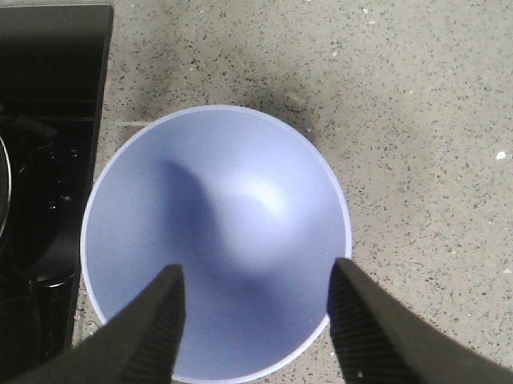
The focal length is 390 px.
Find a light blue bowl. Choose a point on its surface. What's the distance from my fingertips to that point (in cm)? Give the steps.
Where the fingertips would meet: pixel (261, 290), depth: about 11.7 cm
Light blue bowl: pixel (218, 191), depth: about 27.8 cm
Forward = object depth - fingertip depth = 27.8 - 11.7 = 16.1 cm
Right of the fingertips: about -3.0 cm
Down from the fingertips: about -2.6 cm
Distance = sqrt(forward^2 + right^2 + down^2) = sqrt(16.1^2 + (-3.0)^2 + (-2.6)^2) = 16.6 cm
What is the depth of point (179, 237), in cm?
27.8
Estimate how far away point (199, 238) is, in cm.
27.9
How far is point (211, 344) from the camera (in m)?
0.231
